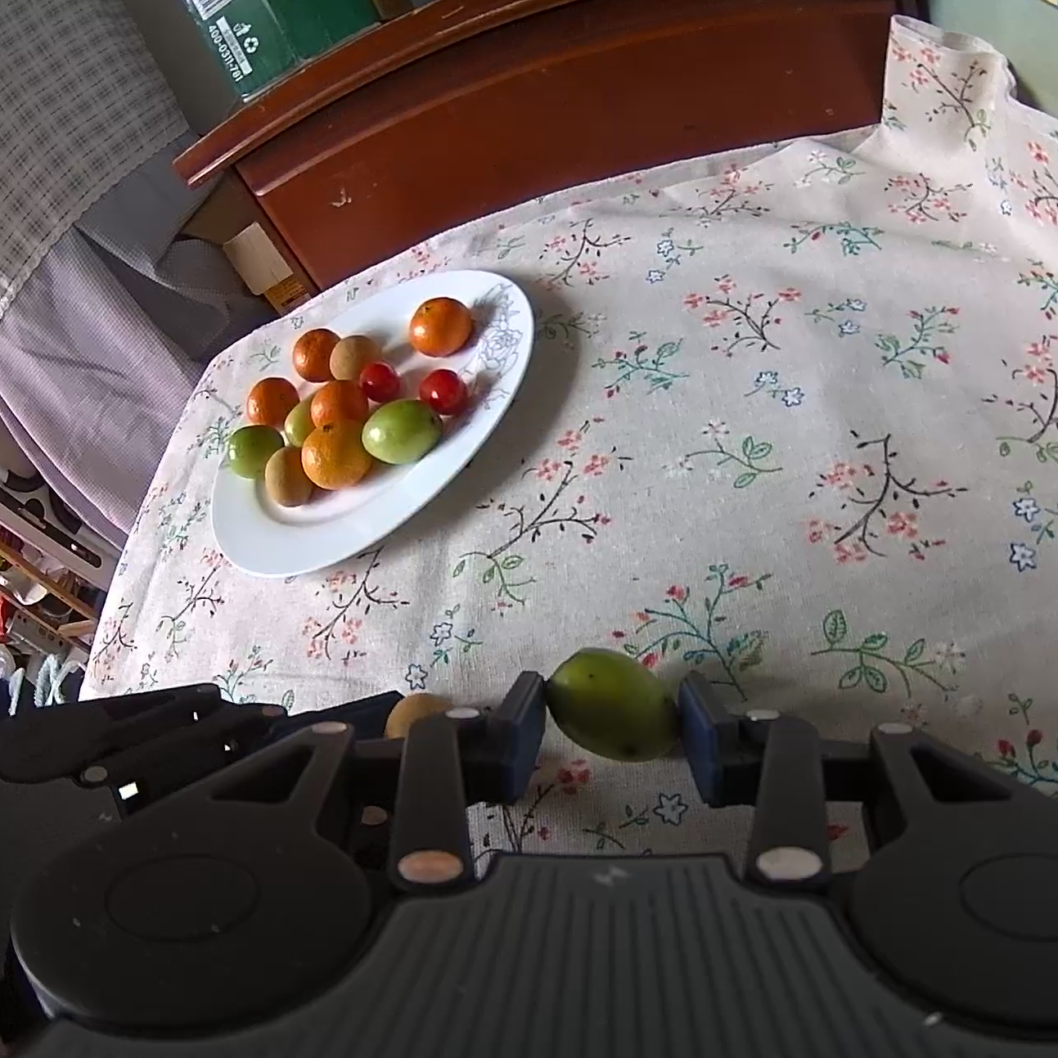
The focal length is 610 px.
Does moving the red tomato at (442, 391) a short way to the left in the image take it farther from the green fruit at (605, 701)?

yes

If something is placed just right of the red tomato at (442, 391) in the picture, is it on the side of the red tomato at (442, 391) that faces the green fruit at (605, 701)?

yes

